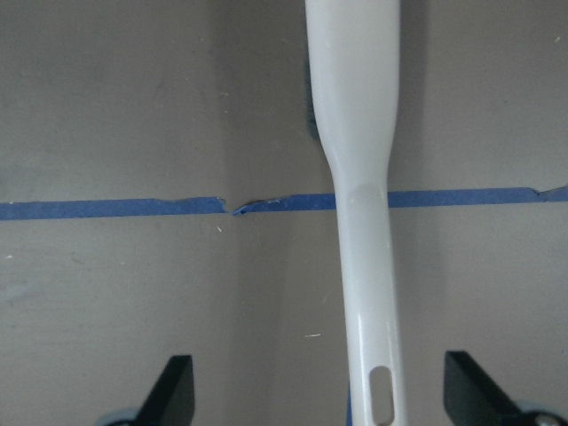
(1) In the picture from the camera on the wrist, what's the up/down difference between the white brush handle at (x=351, y=35) and the gripper's direction line, in centimetres? Number only. Positive means down.
Solution: -13.1
(2) If the hand keeps moving straight where it points, how far until the fingertips are level with the white brush handle at (x=351, y=35), in centimetres? Number only.
Solution: 2.1
(3) Align with the white brush handle at (x=351, y=35): left or right?
Solution: right
